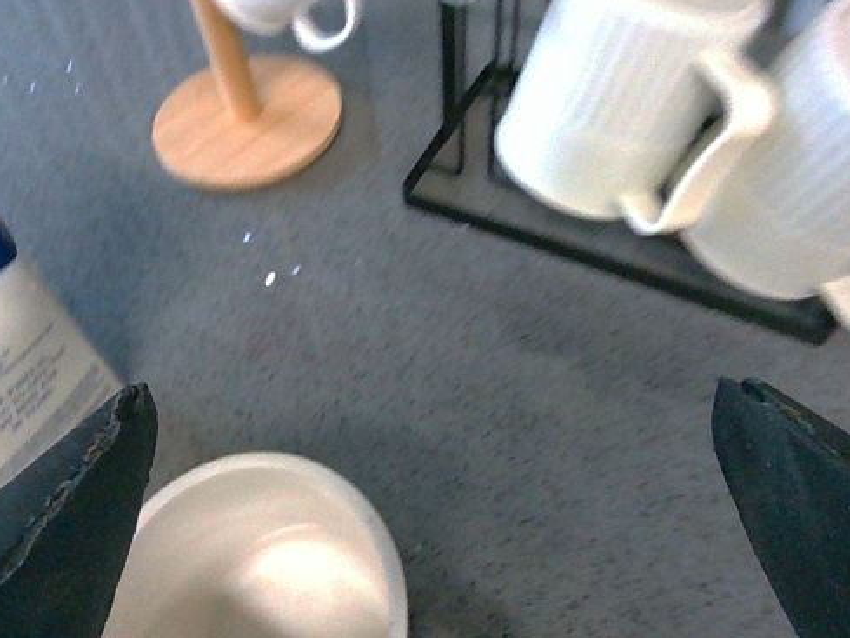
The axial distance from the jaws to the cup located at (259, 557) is 10.1 cm.
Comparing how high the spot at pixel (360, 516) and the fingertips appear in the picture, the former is lower.
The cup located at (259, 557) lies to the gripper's left.
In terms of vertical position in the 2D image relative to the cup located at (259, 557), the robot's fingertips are further up.
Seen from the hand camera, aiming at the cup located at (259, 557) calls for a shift down.
